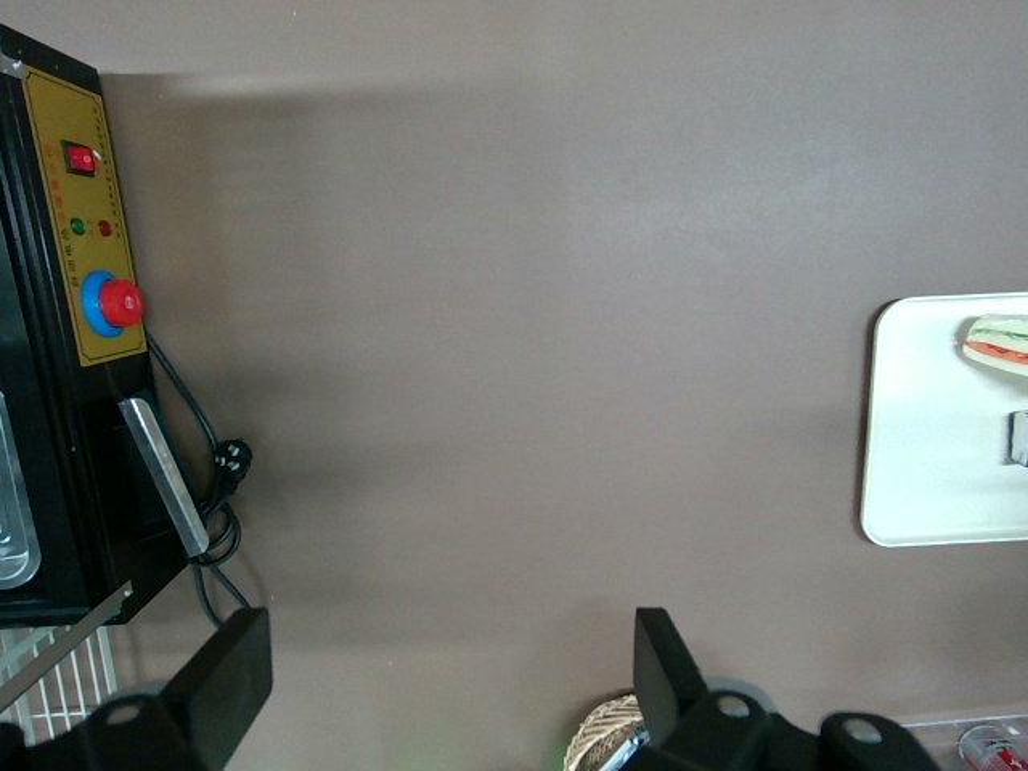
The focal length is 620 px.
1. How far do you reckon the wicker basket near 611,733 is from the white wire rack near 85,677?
About 54.7 centimetres.
